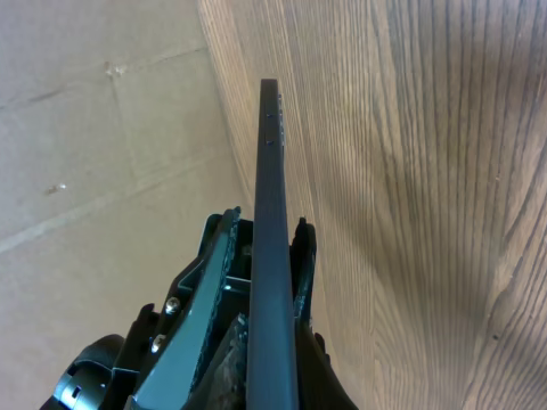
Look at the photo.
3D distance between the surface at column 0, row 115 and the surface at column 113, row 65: 122mm.
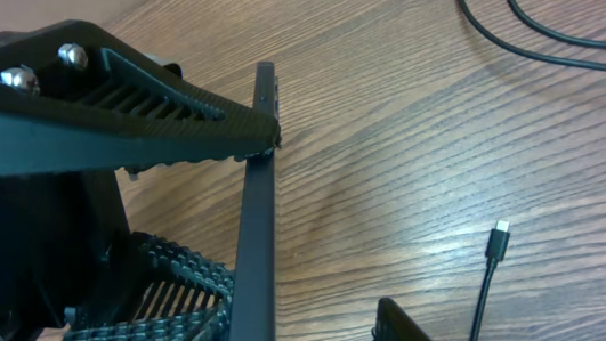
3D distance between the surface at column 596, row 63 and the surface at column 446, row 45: 109mm.
